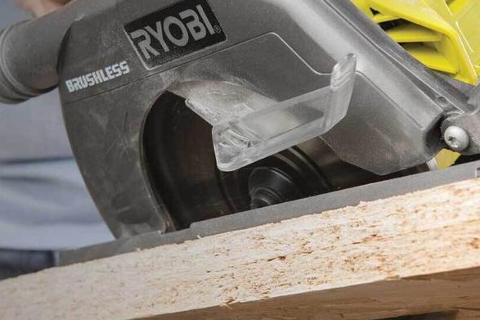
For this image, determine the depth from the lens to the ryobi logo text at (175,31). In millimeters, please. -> 698mm, roughly.
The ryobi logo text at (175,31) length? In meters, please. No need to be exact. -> Around 0.05m, longest side.
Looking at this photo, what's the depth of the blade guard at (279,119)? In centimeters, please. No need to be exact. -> Its depth is about 66cm.
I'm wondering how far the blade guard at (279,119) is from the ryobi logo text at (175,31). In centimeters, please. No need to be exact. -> Somewhere around 8cm.
